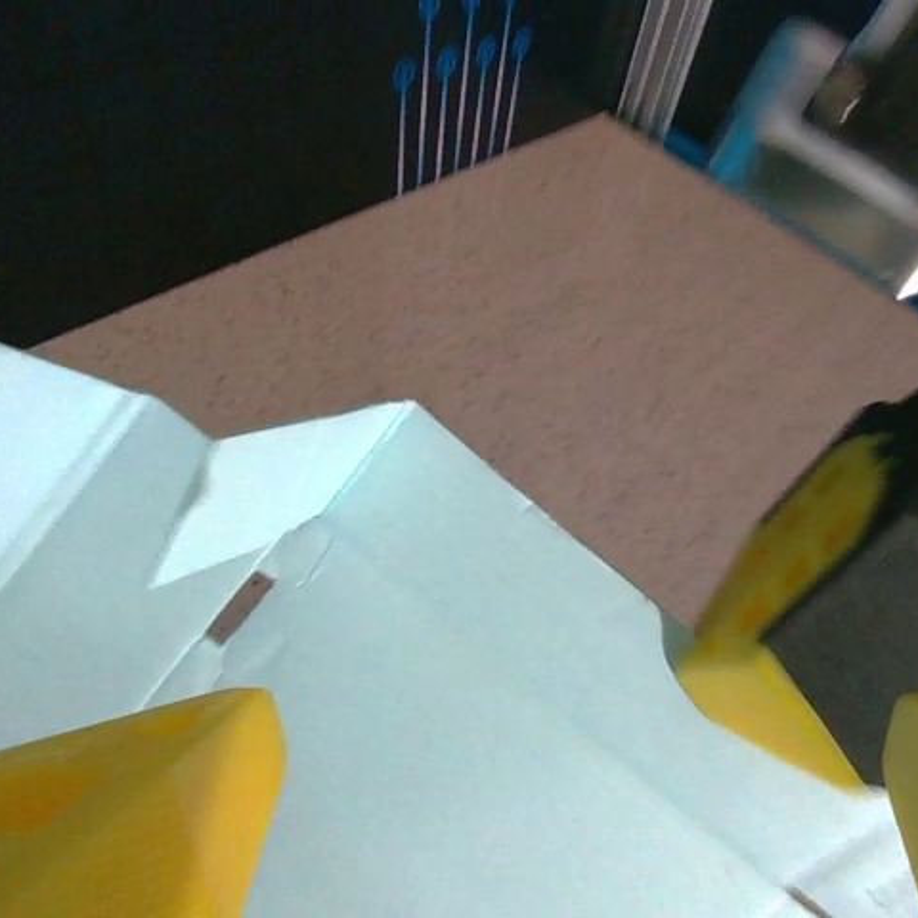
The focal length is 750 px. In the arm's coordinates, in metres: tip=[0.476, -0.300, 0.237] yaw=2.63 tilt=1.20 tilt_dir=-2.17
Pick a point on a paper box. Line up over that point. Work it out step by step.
Paper box: pixel (502, 754)
Where the gripper would land: (476, 904)
Error right in the image ≈ 0.000 m
Error up in the image ≈ 0.026 m
Image right, in the arm's axes = (cos(yaw), sin(yaw)) = (cos(2.63), sin(2.63)) = (-0.872, 0.490)
Image up, in the arm's axes = (-sin(yaw), cos(yaw)) = (-0.490, -0.872)
Move = error right × image right + error up × image up = 0.000 × (-0.872, 0.490) + 0.026 × (-0.490, -0.872) = (-0.013, -0.023) m
New position = tip + move = (0.476, -0.300) + (-0.013, -0.023) = (0.463, -0.323) m
Distance to move = √((-0.013)² + (-0.023)²) = 0.026 m
Lined up before moving (within 0.02 m)? 0.026 ≥ 0.02, so no
